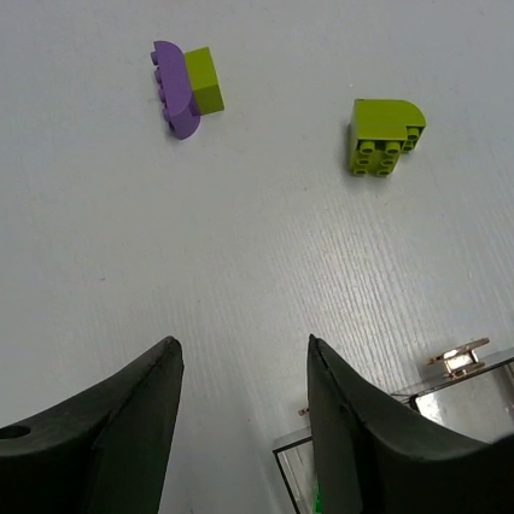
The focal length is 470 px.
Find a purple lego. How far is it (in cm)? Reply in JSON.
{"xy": [175, 93], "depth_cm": 32.9}
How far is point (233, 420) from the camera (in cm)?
31.4
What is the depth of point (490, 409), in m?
0.304
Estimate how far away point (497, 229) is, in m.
0.326
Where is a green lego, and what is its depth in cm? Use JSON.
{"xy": [387, 127], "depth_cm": 30.3}
